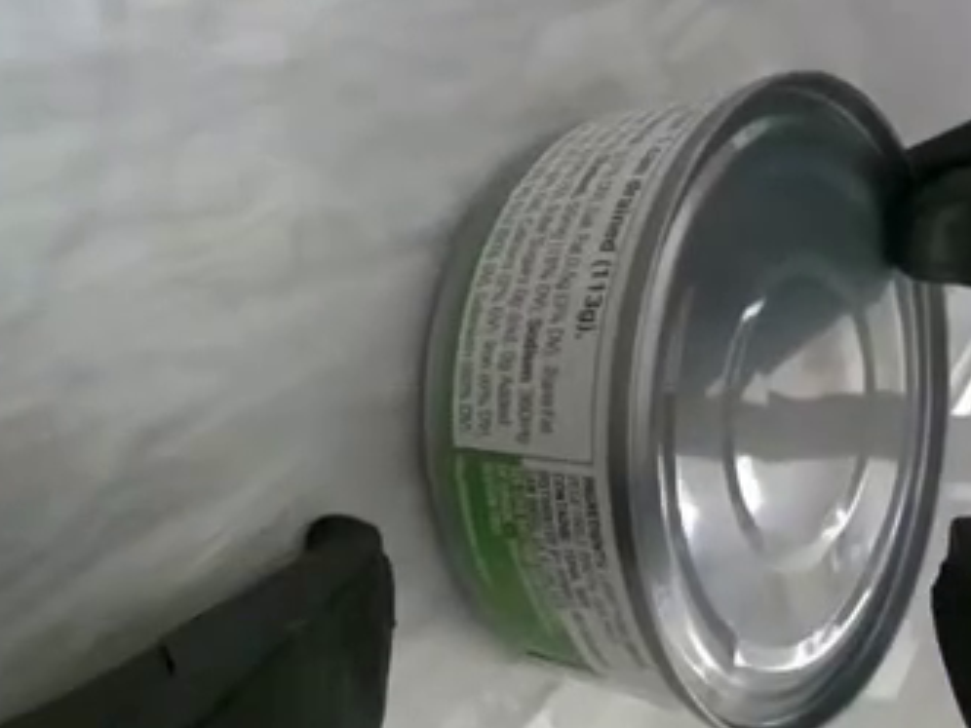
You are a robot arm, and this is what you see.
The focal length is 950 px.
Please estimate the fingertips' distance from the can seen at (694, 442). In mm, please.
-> 16 millimetres
